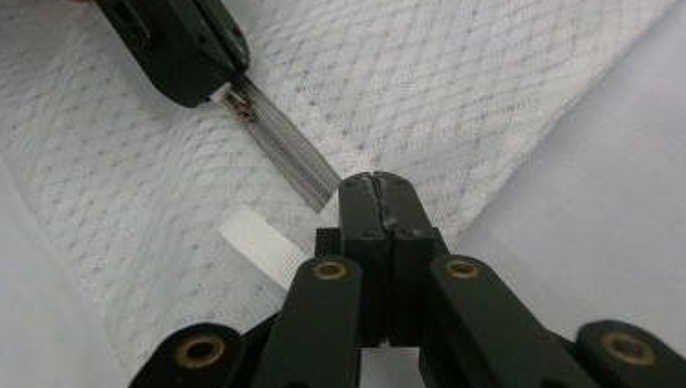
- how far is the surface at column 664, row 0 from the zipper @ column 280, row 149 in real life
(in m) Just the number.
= 0.142
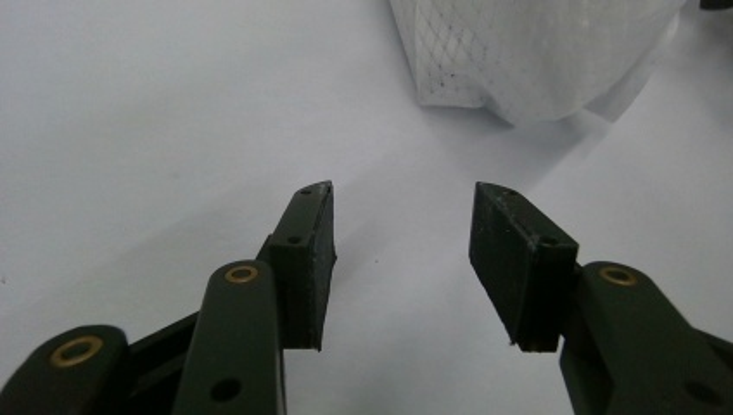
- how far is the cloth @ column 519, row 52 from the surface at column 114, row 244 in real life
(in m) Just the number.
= 0.163
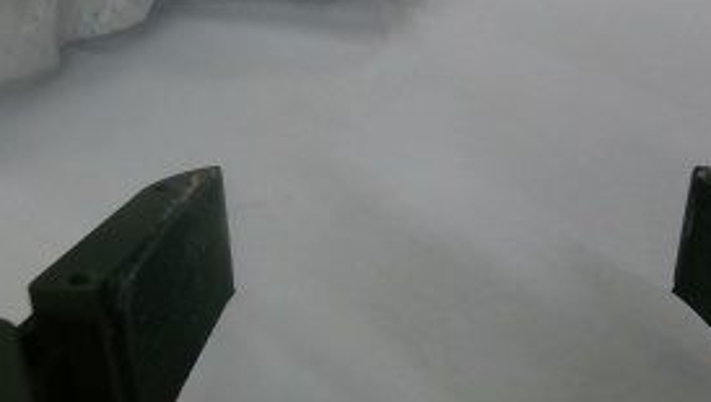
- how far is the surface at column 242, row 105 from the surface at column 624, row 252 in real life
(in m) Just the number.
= 0.107
